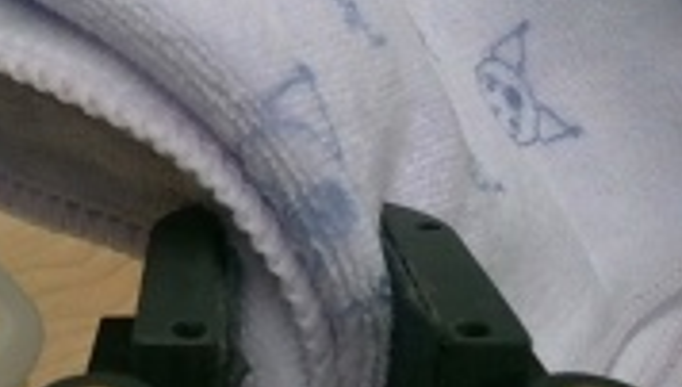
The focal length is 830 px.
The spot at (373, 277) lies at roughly 3.6 in from the camera.
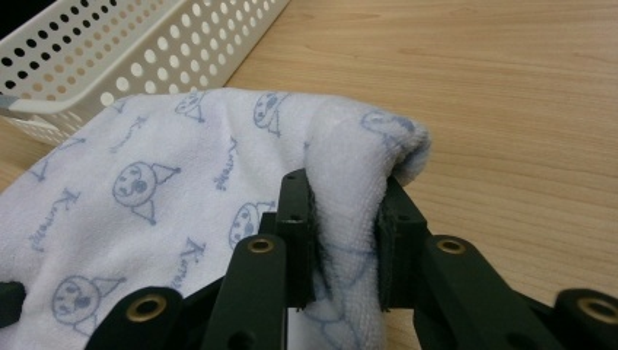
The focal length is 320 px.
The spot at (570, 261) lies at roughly 5.5 in from the camera.
